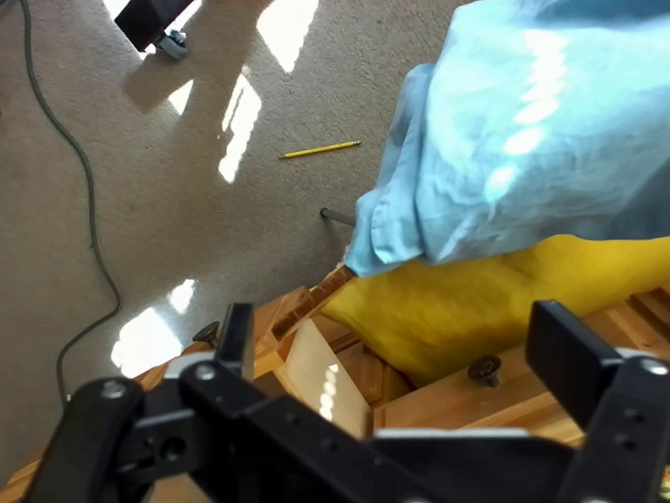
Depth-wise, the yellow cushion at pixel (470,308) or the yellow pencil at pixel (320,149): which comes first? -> the yellow cushion
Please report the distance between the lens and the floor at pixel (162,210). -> ~112.0 cm
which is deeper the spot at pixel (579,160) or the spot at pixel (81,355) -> the spot at pixel (81,355)
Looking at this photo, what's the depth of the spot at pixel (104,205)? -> ~112.7 cm
